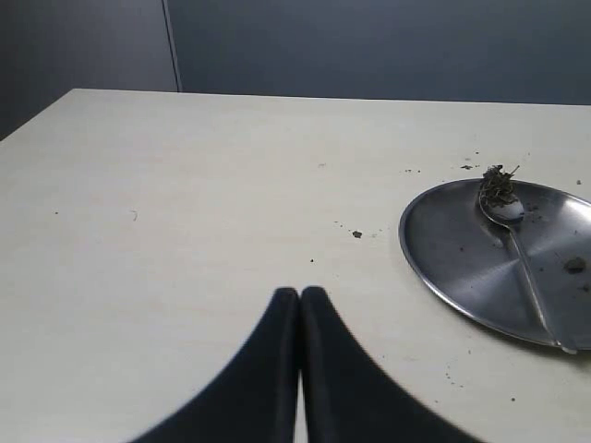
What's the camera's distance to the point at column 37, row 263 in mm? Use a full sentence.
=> The distance from the camera to the point at column 37, row 263 is 383 millimetres.
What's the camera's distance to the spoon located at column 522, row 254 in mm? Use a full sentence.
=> The distance from the camera to the spoon located at column 522, row 254 is 378 millimetres.
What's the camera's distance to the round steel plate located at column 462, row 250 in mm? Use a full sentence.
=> The distance from the camera to the round steel plate located at column 462, row 250 is 389 millimetres.
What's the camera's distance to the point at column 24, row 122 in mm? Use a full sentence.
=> The distance from the camera to the point at column 24, row 122 is 1079 millimetres.
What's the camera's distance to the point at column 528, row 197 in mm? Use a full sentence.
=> The distance from the camera to the point at column 528, row 197 is 438 millimetres.
